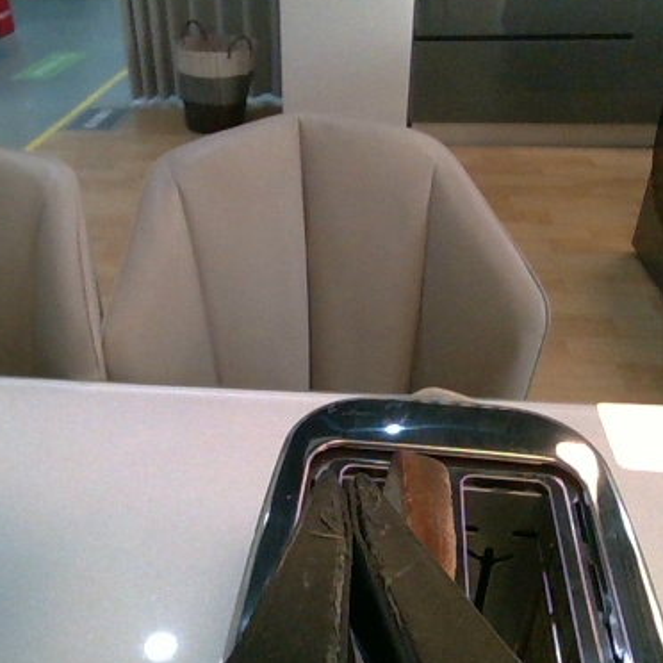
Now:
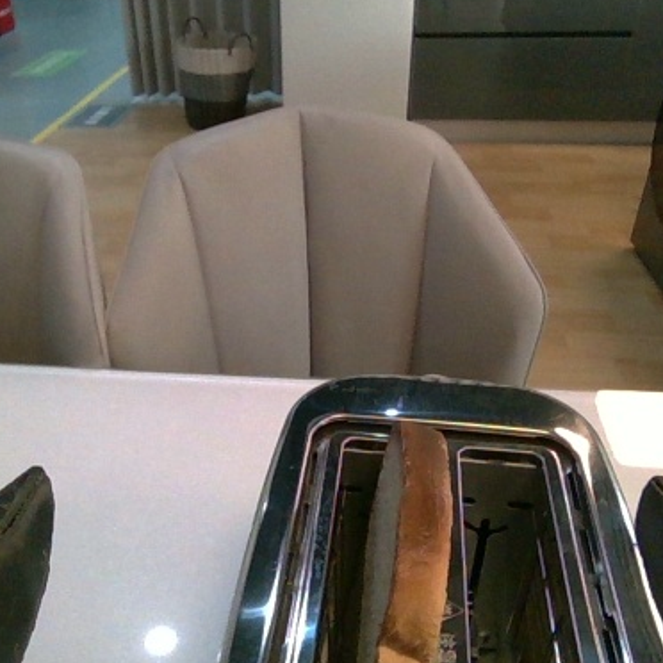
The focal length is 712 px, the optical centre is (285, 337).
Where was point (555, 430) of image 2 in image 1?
[560, 456]
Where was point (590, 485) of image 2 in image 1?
[597, 514]
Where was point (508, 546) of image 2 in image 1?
[513, 574]
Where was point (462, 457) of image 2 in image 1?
[465, 485]
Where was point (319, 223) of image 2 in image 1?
[319, 231]
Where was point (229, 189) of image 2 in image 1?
[227, 197]
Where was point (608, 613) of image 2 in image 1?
[618, 654]
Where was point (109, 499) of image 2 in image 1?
[104, 517]
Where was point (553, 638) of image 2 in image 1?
out of view
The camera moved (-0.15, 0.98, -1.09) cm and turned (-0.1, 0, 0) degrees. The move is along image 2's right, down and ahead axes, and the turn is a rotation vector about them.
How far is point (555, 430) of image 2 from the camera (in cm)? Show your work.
Match in image 1: (560, 456)
Lens distortion: small
With the camera's turn undone = (560, 456) rotated by (0.1, 0, 0) degrees = (560, 455)
Shift in y = 455 - 430 = 25 px
Pixels from centre = 455 - 337 = 118 px
Depth = (focal length × move down - pixels from centre × move ahead) / shift = (712 × 0.98 - 118 × (-1.09)) / 25 = (697.76 - (-128.62)) / 25 = 826.38 / 25 = 33.1 cm
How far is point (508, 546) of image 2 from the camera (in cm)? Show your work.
Match in image 1: (513, 574)
Lens distortion: small
With the camera's turn undone = (513, 574) rotated by (0.1, 0, 0) degrees = (513, 573)
Shift in y = 573 - 546 = 27 px
Pixels from centre = 573 - 337 = 236 px
Depth = (focal length × move down - pixels from centre × move ahead) / shift = (712 × 0.98 - 236 × (-1.09)) / 27 = (697.76 - (-257.24)) / 27 = 955 / 27 = 35.4 cm
